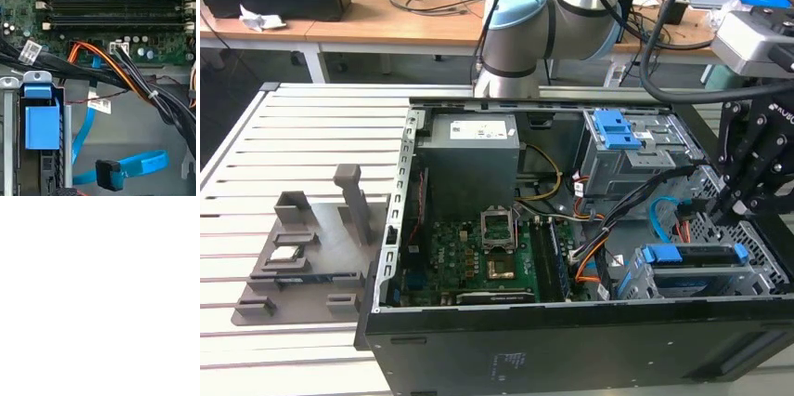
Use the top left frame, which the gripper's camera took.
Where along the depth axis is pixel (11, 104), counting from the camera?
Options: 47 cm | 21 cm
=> 21 cm
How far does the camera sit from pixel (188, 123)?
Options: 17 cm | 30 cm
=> 30 cm
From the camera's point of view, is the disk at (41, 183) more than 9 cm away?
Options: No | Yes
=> Yes
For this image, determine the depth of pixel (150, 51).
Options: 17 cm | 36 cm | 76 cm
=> 36 cm
